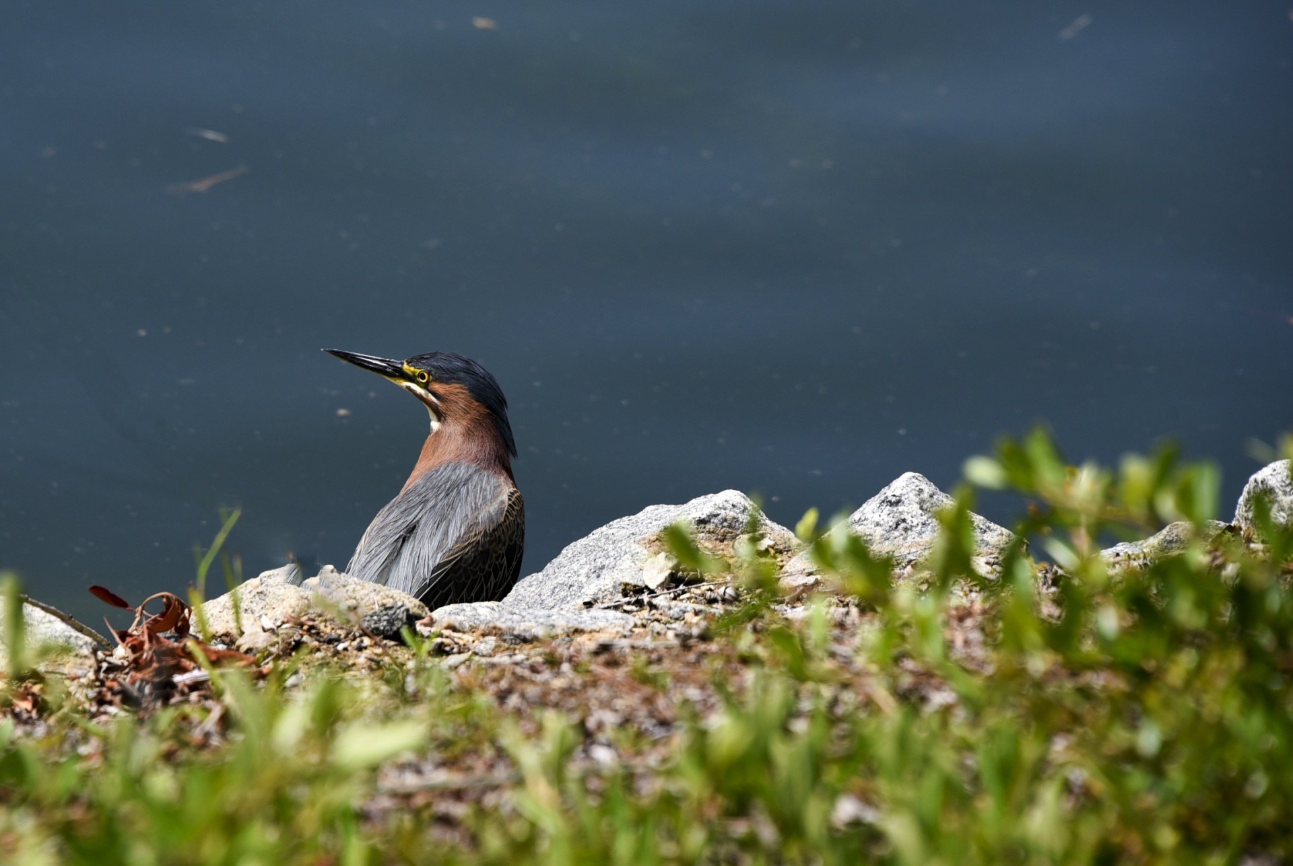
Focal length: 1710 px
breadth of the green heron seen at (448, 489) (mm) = 111
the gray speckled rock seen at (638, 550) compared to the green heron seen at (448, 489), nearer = gray speckled rock
